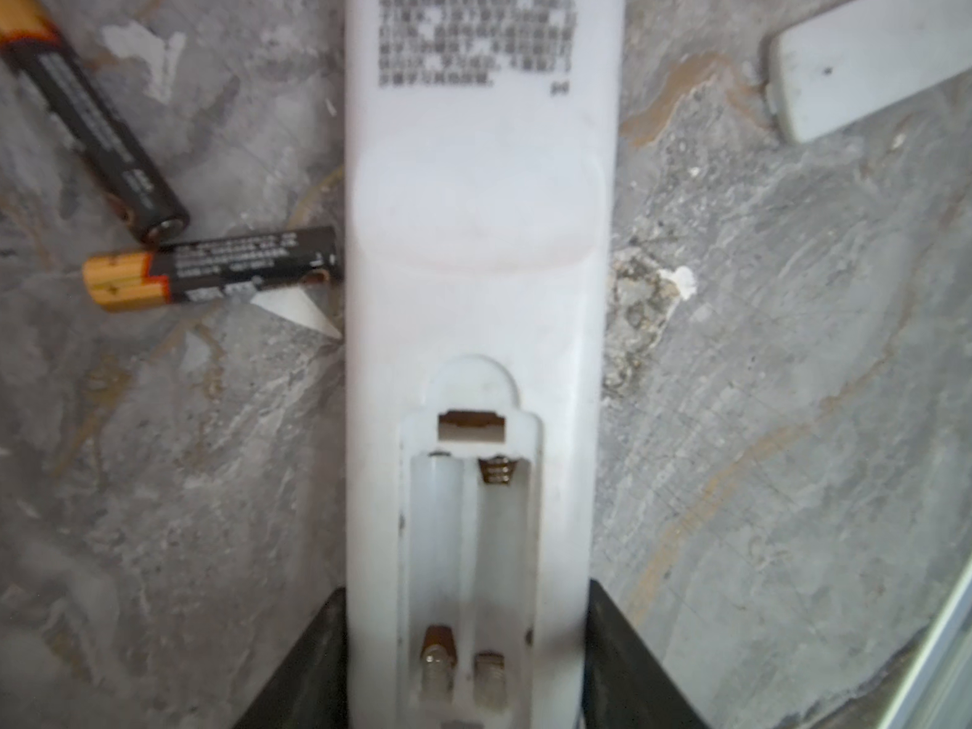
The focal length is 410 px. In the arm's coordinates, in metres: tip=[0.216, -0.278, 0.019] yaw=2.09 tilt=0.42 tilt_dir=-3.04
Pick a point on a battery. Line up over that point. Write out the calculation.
Battery: at (8, 13)
Going straight down, the gripper lands at: (459, 611)
Gap right in the picture ≈ -0.074 m
Gap up in the picture ≈ 0.107 m
Picture right, in the arm's axes = (cos(yaw), sin(yaw)) = (cos(2.09), sin(2.09)) = (-0.496, 0.868)
Picture up, in the arm's axes = (-sin(yaw), cos(yaw)) = (-0.868, -0.496)
Move = gap right × picture right + gap up × picture up = -0.074 × (-0.496, 0.868) + 0.107 × (-0.868, -0.496) = (-0.056, -0.117) m
Target = tip + move = (0.216, -0.278) + (-0.056, -0.117) = (0.160, -0.395) m
Distance to move = √((-0.056)² + (-0.117)²) = 0.130 m
Lined up before moving (within 0.02 m)? 0.130 ≥ 0.02, so no
